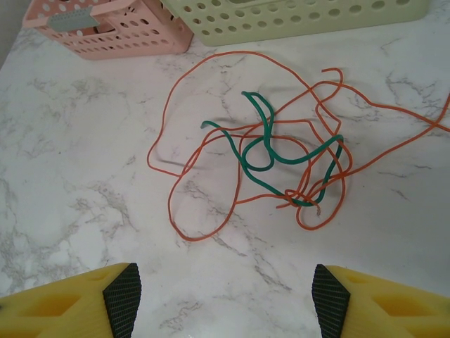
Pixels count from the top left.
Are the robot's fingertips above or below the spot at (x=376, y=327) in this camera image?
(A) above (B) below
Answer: A
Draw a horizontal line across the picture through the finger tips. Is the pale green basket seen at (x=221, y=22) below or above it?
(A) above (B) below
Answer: A
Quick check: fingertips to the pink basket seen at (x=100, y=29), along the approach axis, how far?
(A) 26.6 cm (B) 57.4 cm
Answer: A
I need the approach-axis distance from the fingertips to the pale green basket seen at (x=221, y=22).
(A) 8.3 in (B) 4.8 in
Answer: A
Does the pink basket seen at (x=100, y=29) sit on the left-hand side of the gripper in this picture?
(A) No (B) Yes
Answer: B
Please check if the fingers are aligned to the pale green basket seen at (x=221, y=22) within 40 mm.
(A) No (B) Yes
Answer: A
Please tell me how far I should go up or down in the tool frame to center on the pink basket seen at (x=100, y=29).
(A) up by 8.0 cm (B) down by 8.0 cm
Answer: A
